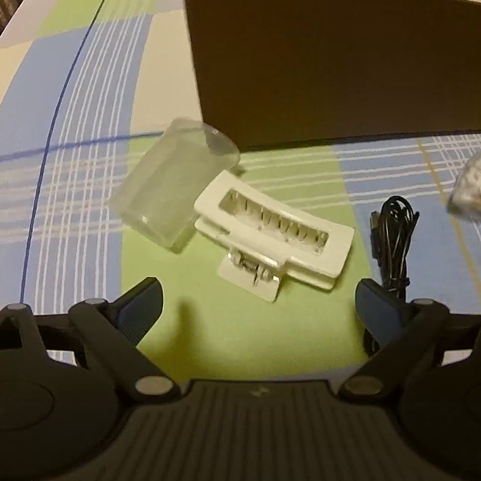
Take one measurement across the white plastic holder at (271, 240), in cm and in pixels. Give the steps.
Physical size ≈ 8.3 cm
Edge pixels: (196, 212), (338, 277)
Size in the image = √((338 − 196)² + (277 − 212)²) = 156 px
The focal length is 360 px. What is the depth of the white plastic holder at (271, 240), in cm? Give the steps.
Distance = focal length × physical size / size in the image = 360 × 8.3 / 156 = 19.2 cm
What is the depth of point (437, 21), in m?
0.161
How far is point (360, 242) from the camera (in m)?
0.211
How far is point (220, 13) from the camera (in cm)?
15.0
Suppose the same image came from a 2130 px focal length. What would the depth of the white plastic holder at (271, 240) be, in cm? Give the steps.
Distance = focal length × physical size / size in the image = 2130 × 8.3 / 156 = 113.3 cm
